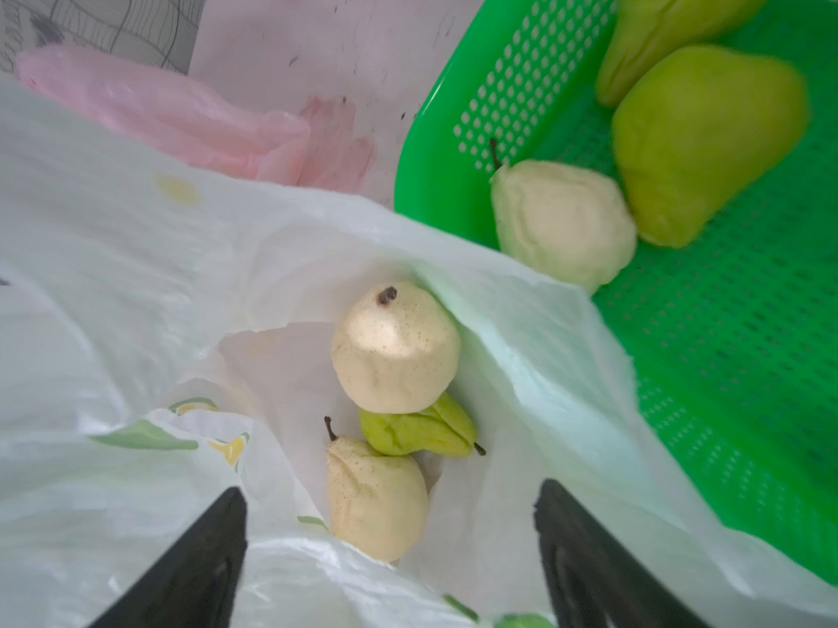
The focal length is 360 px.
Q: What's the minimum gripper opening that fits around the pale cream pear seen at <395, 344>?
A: I'd estimate 72 millimetres.
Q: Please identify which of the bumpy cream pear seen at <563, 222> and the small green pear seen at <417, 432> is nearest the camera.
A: The nearer one is the bumpy cream pear.
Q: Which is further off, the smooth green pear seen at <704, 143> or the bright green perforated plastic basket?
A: That's the bright green perforated plastic basket.
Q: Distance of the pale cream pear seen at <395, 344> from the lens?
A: 191 millimetres.
